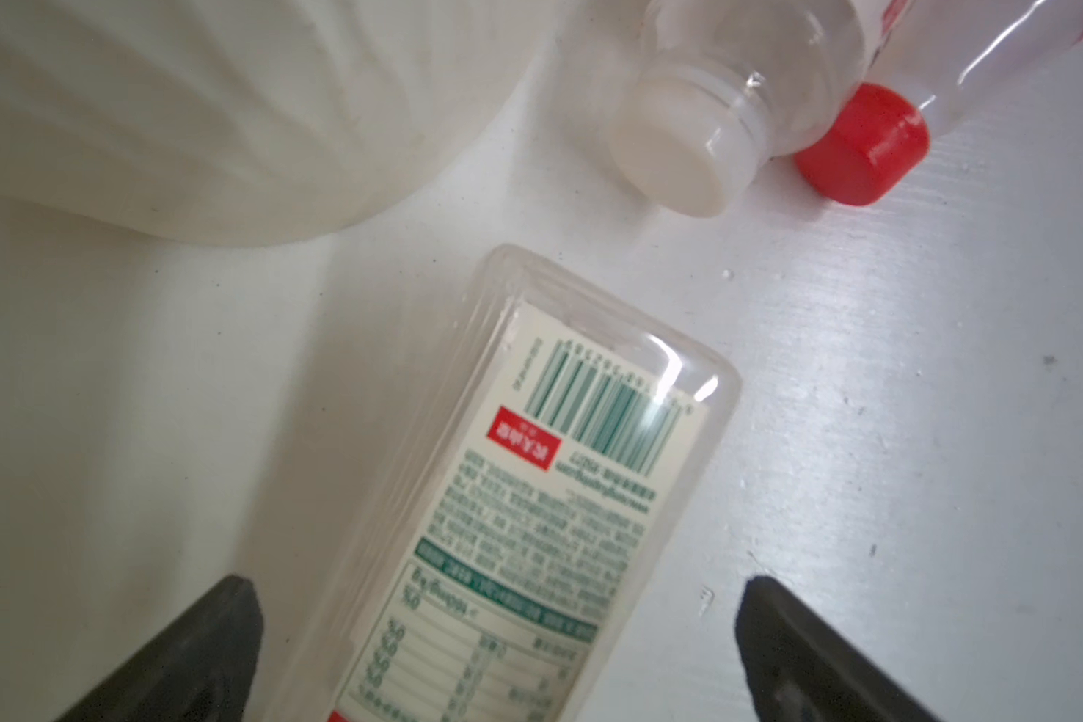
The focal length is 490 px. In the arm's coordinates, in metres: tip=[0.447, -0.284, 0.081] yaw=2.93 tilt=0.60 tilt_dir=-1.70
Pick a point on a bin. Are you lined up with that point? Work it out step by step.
Bin: at (141, 80)
Where the gripper would land, going straight down: (498, 613)
Error right in the image ≈ -0.050 m
Error up in the image ≈ 0.081 m
Image right, in the arm's axes = (cos(yaw), sin(yaw)) = (cos(2.93), sin(2.93)) = (-0.978, 0.210)
Image up, in the arm's axes = (-sin(yaw), cos(yaw)) = (-0.210, -0.978)
Move = error right × image right + error up × image up = -0.050 × (-0.978, 0.210) + 0.081 × (-0.210, -0.978) = (0.032, -0.090) m
Goal = tip + move = (0.447, -0.284) + (0.032, -0.090) = (0.479, -0.374) m
Distance to move = √(0.032² + (-0.090)²) = 0.096 m
Lined up (within 0.02 m)? 0.096 ≥ 0.02, so no
